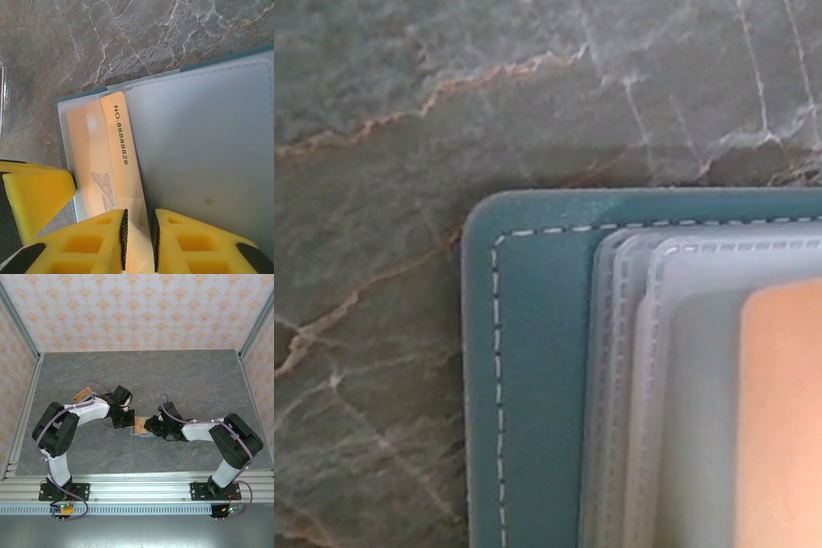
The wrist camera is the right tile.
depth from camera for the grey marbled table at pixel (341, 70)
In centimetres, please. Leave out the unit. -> 7.3
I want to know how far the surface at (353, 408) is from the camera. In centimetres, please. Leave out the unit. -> 8.2
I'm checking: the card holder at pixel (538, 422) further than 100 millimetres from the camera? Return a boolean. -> false
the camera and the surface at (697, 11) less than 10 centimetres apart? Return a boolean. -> true
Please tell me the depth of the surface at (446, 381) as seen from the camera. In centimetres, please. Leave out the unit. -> 8.4
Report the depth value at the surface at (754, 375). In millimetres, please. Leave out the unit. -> 82
